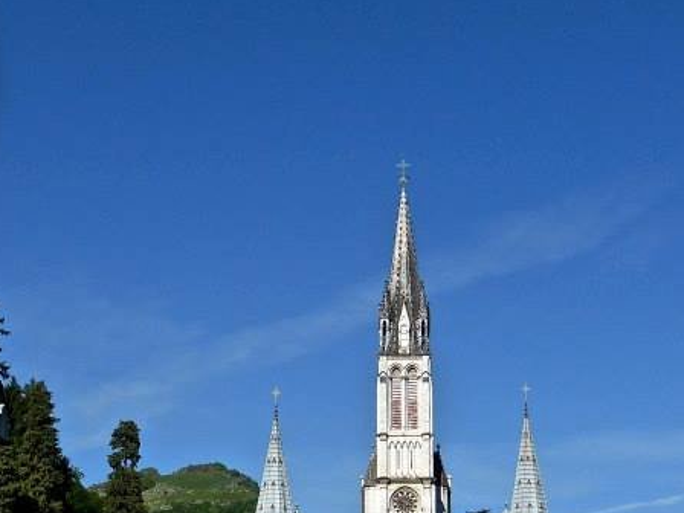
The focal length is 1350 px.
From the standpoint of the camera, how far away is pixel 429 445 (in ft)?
243

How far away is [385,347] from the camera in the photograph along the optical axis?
76.8 meters

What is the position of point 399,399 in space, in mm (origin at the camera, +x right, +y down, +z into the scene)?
(3206, 8007, 75454)

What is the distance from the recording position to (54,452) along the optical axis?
5282 centimetres

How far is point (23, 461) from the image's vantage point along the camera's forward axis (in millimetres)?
51743

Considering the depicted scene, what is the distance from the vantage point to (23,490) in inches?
1991

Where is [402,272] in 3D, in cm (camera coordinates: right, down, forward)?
(351, 97, 7925)

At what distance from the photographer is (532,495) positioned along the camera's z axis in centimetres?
7011

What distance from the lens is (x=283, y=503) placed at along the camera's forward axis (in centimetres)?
7103

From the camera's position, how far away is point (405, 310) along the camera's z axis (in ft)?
252

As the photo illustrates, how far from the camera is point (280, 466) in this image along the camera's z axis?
72862 mm
